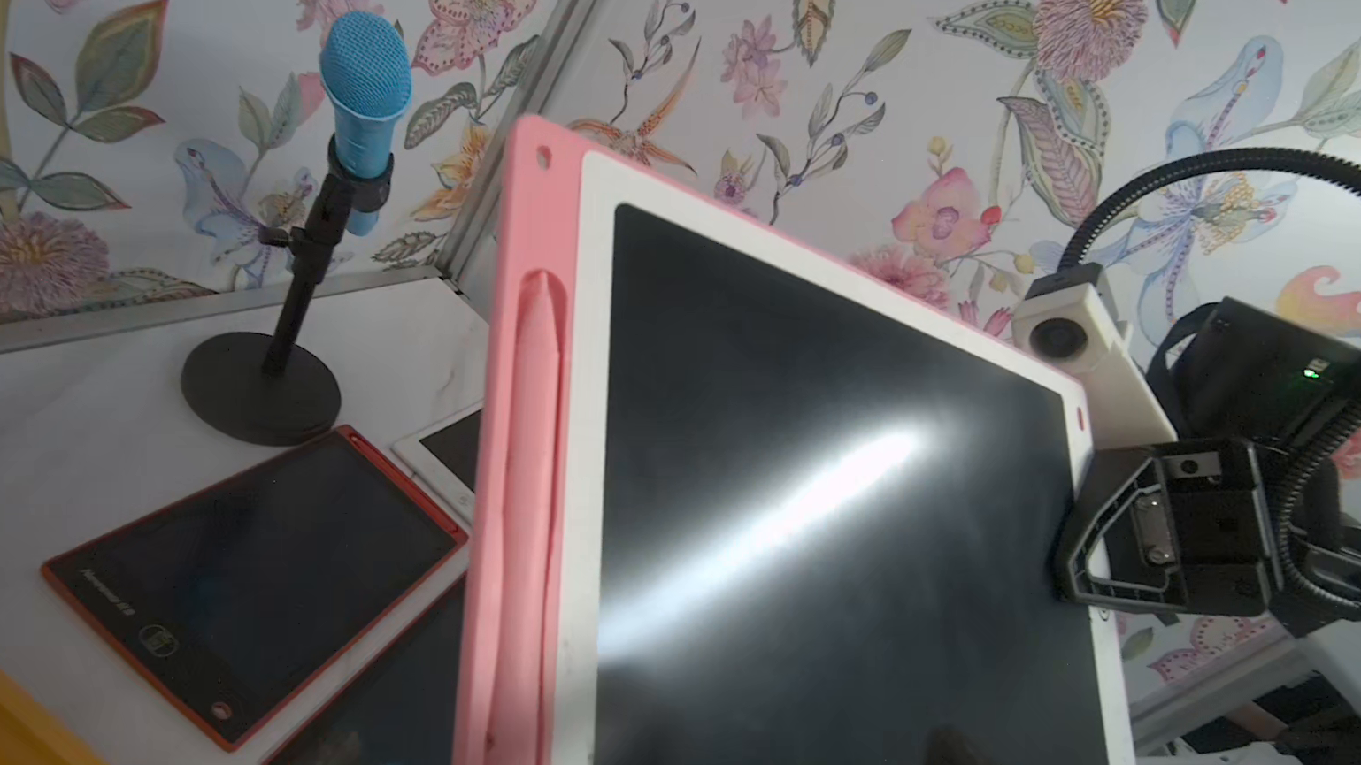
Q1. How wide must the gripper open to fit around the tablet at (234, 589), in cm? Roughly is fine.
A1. 14

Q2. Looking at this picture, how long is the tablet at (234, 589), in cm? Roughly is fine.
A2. 22

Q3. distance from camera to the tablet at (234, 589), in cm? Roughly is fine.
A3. 37

